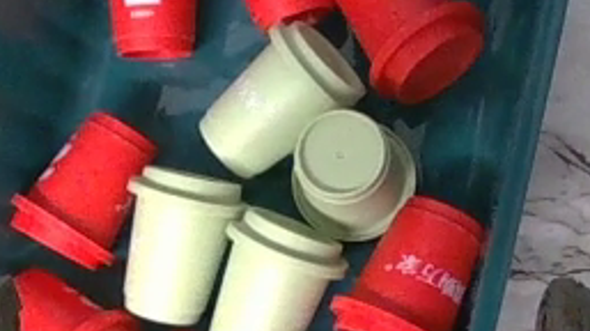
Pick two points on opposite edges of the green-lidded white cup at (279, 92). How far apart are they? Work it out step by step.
Real span ≈ 4.6 cm
Edge pixels: (209, 148), (333, 50)
Span in pixels = √((333 − 209)² + (148 − 50)²) = 158 px
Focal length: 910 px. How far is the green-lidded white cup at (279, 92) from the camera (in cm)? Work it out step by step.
Distance = focal length × real span ÷ span in pixels = 910 × 4.6 ÷ 158 = 26.5 cm
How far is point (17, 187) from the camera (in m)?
0.272
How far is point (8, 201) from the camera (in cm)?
26.9
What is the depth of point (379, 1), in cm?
25.5
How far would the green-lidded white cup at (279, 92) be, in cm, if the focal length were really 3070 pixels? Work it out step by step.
Distance = focal length × real span ÷ span in pixels = 3070 × 4.6 ÷ 158 = 89.4 cm
